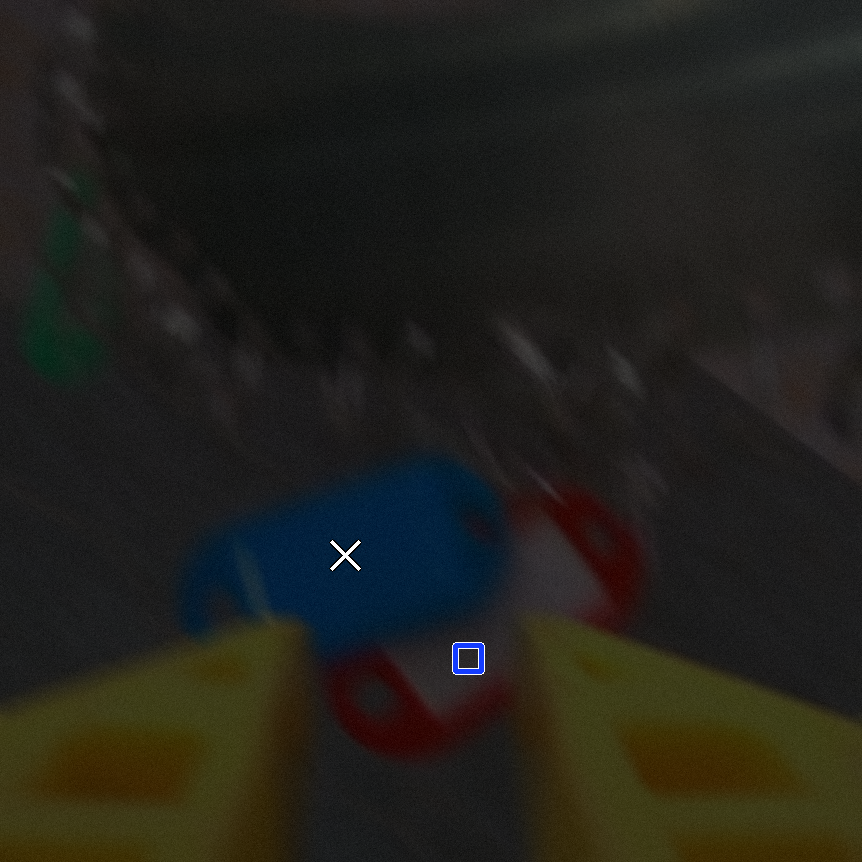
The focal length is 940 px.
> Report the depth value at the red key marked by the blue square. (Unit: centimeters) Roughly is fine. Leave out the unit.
13
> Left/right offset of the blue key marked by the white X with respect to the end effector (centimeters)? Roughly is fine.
1 left
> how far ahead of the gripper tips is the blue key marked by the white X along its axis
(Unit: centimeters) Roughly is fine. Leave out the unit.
3
